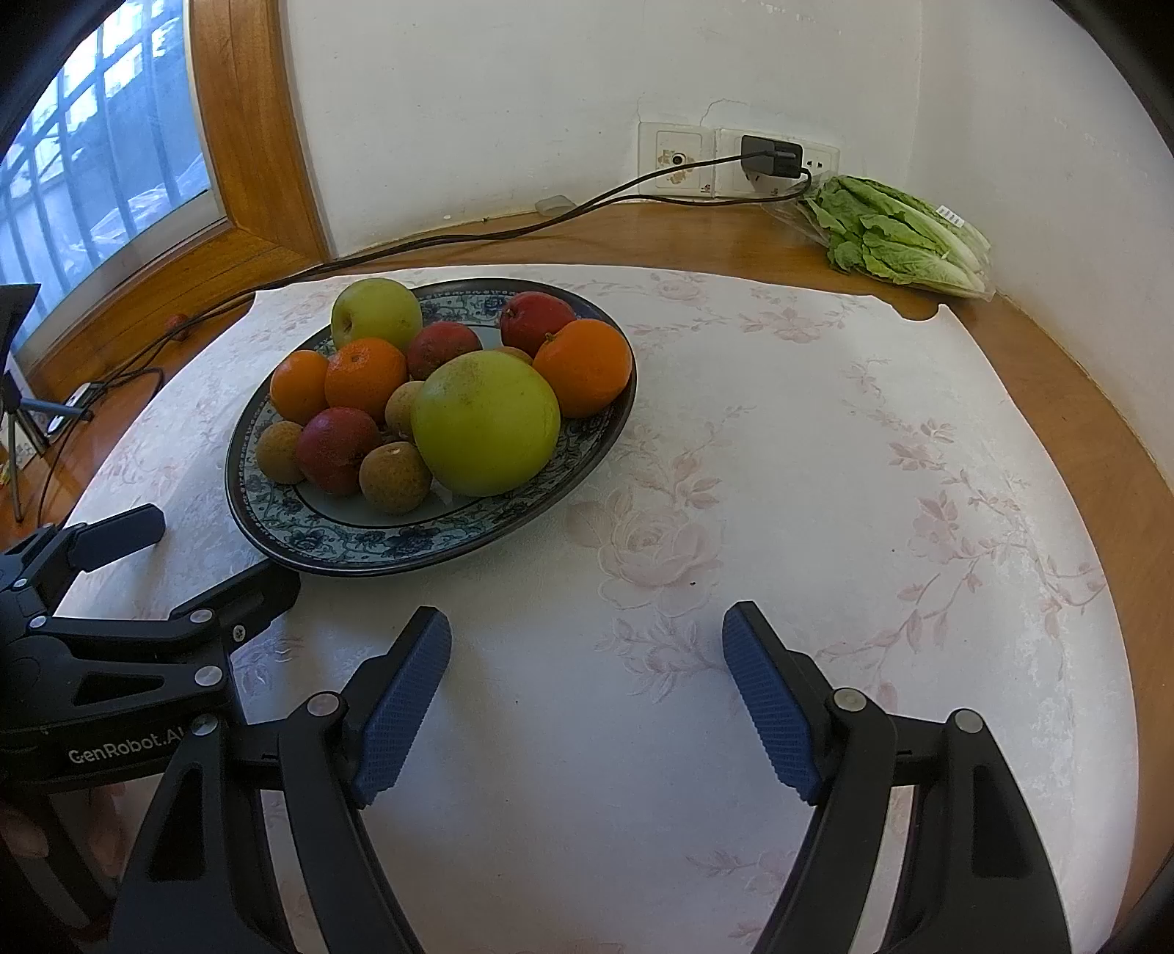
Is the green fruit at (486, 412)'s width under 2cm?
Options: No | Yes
No
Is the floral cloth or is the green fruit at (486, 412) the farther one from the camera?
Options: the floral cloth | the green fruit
the floral cloth
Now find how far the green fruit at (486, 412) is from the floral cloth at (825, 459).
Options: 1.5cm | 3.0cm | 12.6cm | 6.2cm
12.6cm
